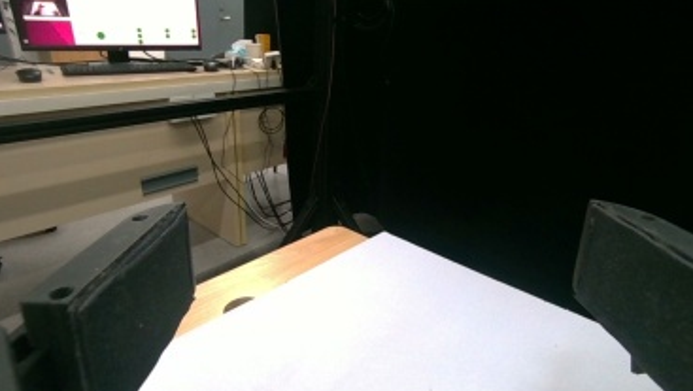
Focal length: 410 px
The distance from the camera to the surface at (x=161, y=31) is 1.54 meters.
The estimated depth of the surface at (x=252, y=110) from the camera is 1.63 meters.
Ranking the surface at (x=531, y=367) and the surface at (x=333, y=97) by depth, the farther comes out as the surface at (x=333, y=97).
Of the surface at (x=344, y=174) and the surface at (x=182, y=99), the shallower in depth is the surface at (x=182, y=99).
